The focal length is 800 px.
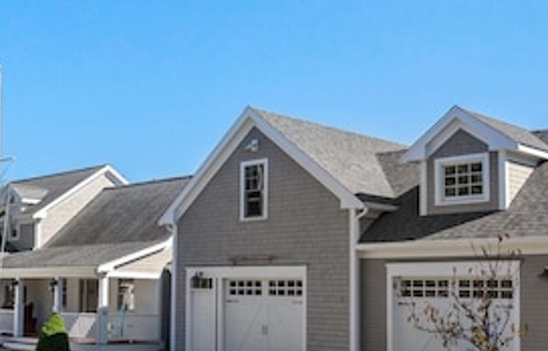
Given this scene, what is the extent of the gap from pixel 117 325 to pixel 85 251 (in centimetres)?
433

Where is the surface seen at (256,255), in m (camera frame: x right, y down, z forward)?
(-0.46, 2.12, 20.98)

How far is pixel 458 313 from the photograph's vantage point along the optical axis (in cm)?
1706

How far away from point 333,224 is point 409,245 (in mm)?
2385

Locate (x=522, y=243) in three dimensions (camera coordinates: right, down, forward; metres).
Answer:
(5.03, 1.38, 16.22)

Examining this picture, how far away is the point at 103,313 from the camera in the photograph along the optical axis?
969 inches

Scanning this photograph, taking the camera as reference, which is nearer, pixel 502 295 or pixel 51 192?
pixel 502 295

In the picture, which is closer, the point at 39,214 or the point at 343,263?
the point at 343,263

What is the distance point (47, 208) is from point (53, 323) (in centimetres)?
883

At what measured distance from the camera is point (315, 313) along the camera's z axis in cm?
1959

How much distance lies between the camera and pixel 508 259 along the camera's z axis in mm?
16315

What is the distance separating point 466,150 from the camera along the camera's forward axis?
18.4 meters

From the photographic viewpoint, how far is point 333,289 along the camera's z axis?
1925 cm

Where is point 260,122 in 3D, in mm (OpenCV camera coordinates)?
(-360, -1400, 21335)

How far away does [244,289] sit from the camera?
70.3 feet

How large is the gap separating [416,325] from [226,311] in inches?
252

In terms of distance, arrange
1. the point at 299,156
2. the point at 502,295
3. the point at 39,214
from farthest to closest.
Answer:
the point at 39,214
the point at 299,156
the point at 502,295

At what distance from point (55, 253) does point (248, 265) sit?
11683 millimetres

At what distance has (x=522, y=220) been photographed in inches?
663

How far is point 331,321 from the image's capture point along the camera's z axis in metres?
19.2

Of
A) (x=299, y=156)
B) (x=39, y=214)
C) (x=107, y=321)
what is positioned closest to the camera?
(x=299, y=156)

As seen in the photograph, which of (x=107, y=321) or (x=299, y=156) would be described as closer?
(x=299, y=156)

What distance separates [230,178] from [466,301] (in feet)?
25.5
